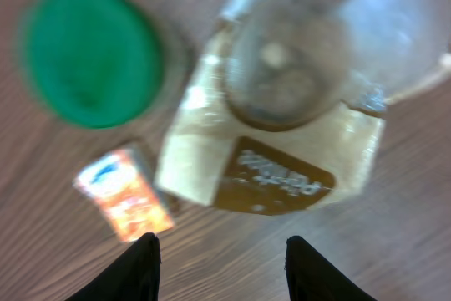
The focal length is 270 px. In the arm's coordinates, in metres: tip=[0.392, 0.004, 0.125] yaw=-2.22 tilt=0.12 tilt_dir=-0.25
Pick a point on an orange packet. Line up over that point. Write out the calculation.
Orange packet: at (110, 181)
Where the gripper would land: (236, 158)
Error right in the image ~ -0.096 m
Error up in the image ~ -0.025 m
Image right, in the arm's axes = (cos(yaw), sin(yaw)) = (cos(-2.22), sin(-2.22)) = (-0.605, -0.797)
Image up, in the arm's axes = (-sin(yaw), cos(yaw)) = (0.797, -0.605)
Move = error right * image right + error up * image up = -0.096 * (-0.605, -0.797) + (-0.025) * (0.797, -0.605) = (0.038, 0.092) m
Target = tip + move = (0.392, 0.004) + (0.038, 0.092) = (0.430, 0.096) m
Length of the move = sqrt(0.038**2 + 0.092**2) = 0.100 m
Lined up before the move (within 0.02 m)? 0.100 >= 0.02, so no
